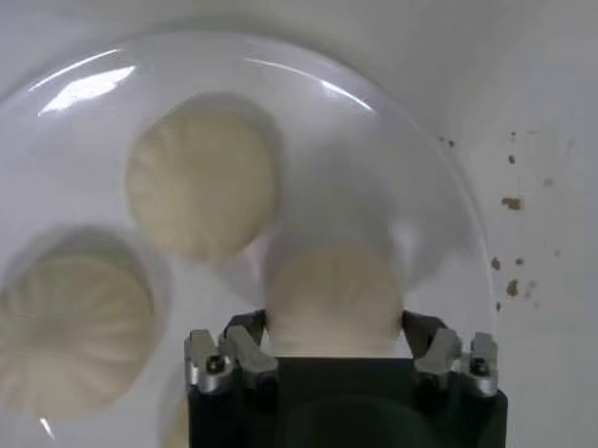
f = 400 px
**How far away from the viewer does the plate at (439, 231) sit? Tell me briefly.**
Approximately 245 mm.

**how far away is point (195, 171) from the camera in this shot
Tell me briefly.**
224 mm from the camera.

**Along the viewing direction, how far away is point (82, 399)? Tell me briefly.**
Approximately 216 mm.

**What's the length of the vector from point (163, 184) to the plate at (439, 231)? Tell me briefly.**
Estimated: 165 mm.

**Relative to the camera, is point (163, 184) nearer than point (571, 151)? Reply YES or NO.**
YES

